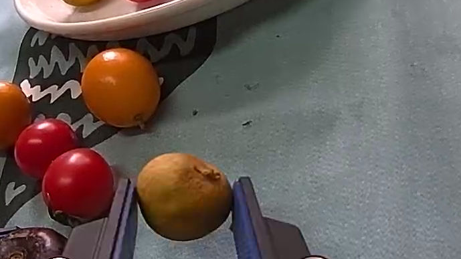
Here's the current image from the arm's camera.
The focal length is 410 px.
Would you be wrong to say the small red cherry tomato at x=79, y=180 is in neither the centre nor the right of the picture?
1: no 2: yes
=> 1
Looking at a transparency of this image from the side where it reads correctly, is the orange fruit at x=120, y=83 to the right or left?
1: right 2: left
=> 2
